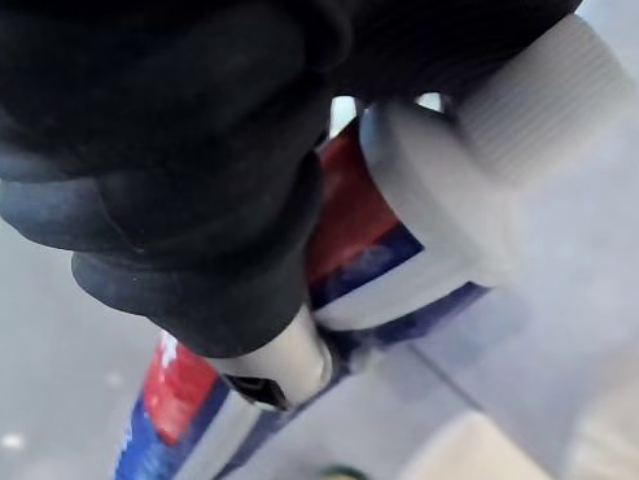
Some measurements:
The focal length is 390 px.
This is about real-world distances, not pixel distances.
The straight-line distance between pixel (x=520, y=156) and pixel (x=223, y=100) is 5.6 centimeters.
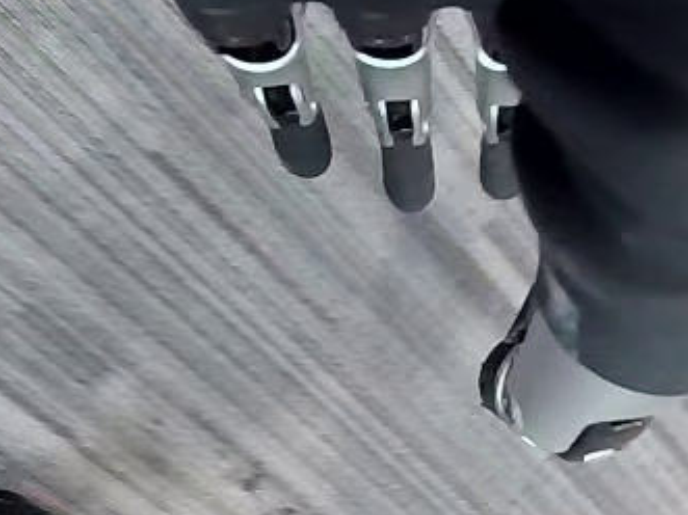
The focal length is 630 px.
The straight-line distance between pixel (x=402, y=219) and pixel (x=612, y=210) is 52.9 centimeters.
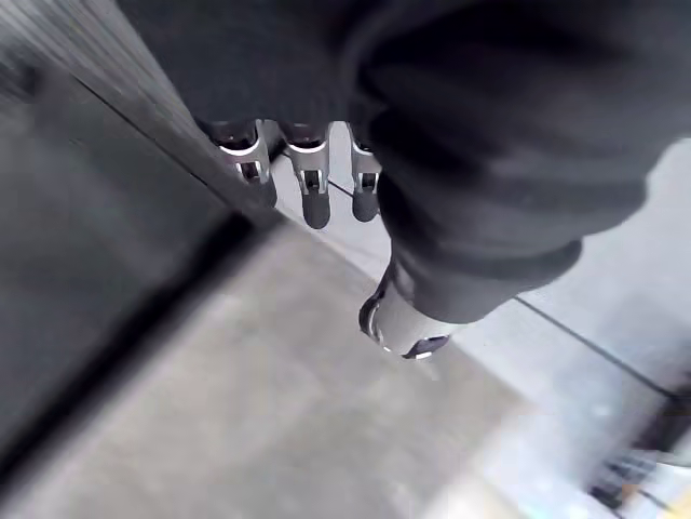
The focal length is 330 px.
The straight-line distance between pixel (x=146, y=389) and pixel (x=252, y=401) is 5.6 centimeters.
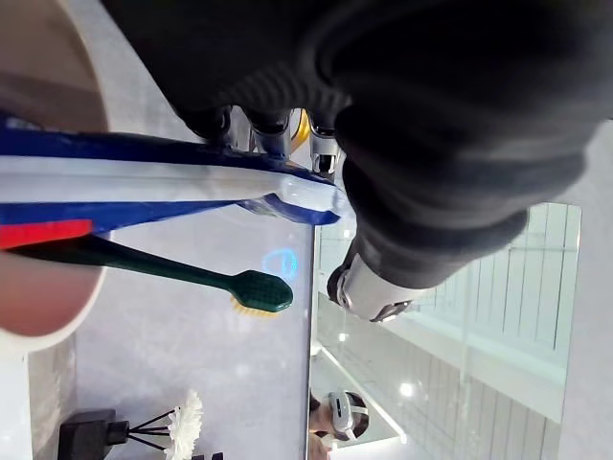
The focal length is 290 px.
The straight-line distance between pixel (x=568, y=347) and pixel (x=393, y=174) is 97.2 centimeters.
